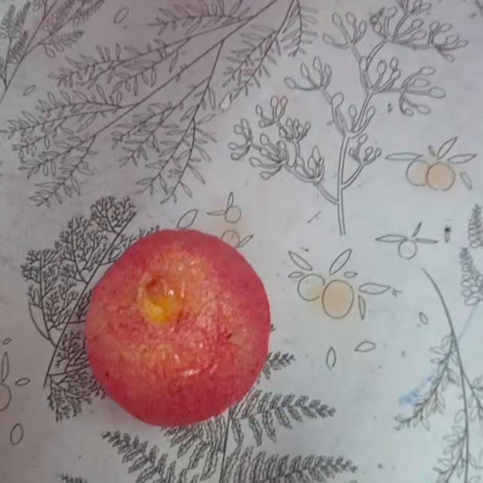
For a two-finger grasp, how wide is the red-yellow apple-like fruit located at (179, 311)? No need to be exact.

5 cm

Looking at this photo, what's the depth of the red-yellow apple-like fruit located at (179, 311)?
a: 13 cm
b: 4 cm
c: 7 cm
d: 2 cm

a

